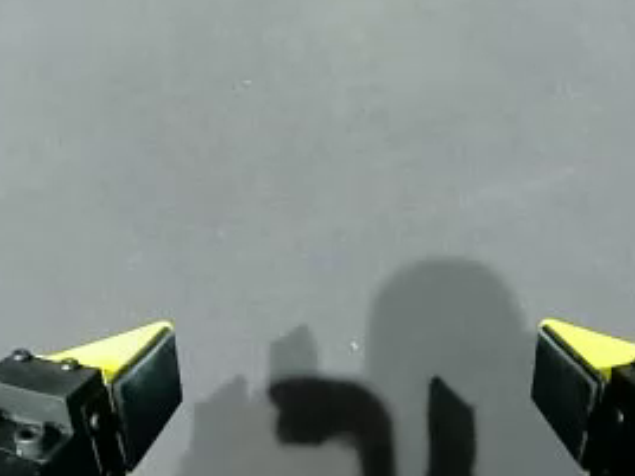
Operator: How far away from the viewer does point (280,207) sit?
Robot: Approximately 0.254 m.
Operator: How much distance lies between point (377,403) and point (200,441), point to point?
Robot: Approximately 0.086 m.
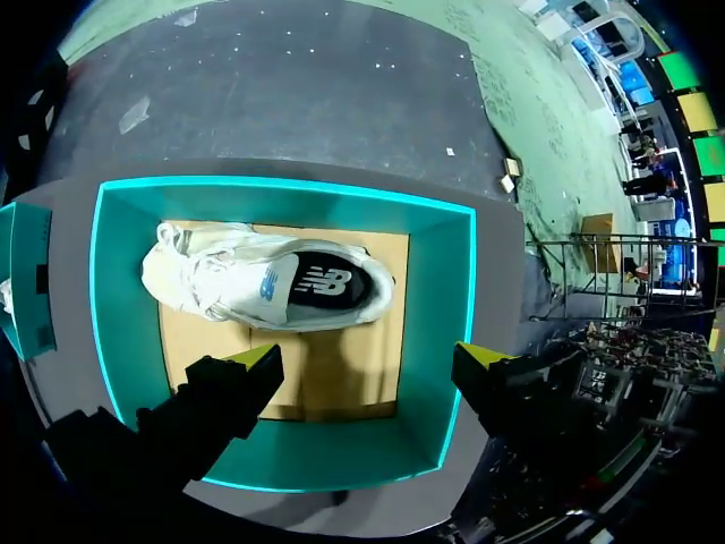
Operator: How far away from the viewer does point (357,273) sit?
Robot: Approximately 0.264 m.
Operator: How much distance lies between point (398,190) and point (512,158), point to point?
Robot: Approximately 1.649 m.
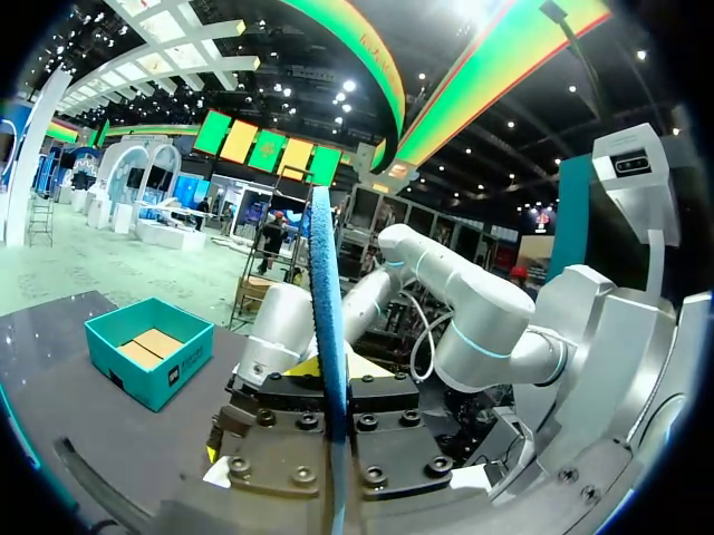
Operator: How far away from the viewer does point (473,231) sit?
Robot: Approximately 2.342 m.
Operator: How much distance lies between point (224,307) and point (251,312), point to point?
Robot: Approximately 0.400 m.
